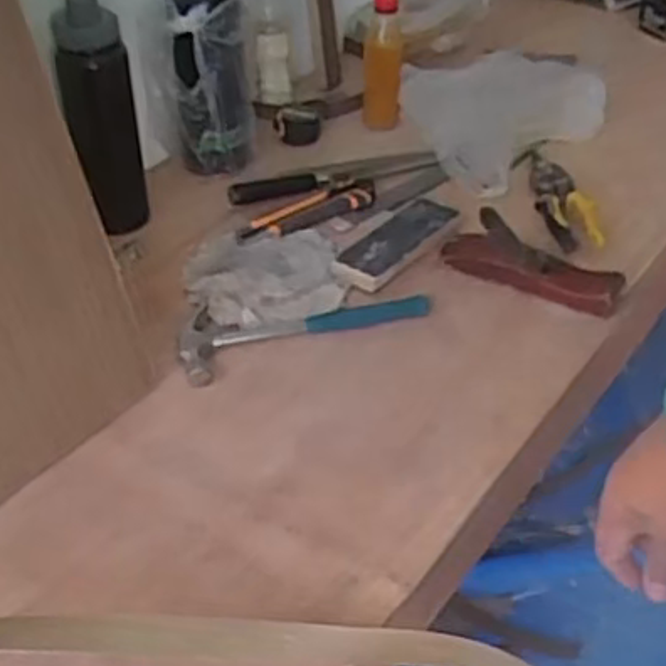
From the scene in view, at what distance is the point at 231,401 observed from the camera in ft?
3.028

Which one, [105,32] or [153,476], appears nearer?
[153,476]

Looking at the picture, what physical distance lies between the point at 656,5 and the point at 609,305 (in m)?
0.716

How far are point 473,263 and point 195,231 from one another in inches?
13.58

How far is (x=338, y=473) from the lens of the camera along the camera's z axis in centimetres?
85.9

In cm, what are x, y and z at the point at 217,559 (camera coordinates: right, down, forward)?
(-9.2, 18.0, 77.6)

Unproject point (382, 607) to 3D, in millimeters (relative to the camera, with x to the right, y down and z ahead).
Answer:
(37, 207, 731)

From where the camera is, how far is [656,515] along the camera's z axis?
0.562m

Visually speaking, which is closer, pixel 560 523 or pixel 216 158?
pixel 216 158

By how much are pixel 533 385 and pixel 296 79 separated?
70.6cm

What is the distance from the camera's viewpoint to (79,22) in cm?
103.3

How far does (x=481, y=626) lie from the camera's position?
57.37 inches

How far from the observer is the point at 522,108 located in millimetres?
1237

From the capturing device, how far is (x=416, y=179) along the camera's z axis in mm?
1240

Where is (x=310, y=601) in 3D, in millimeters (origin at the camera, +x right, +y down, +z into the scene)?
(-17, 201, 727)

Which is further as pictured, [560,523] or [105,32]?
[560,523]

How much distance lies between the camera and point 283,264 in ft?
3.538

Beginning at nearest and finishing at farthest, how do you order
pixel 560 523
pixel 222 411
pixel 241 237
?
1. pixel 222 411
2. pixel 241 237
3. pixel 560 523

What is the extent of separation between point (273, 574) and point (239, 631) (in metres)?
0.085

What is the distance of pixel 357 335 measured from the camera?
0.983 meters

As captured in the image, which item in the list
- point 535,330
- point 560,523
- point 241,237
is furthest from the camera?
point 560,523

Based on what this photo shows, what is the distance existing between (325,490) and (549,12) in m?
1.045

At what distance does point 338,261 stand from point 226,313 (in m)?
0.135
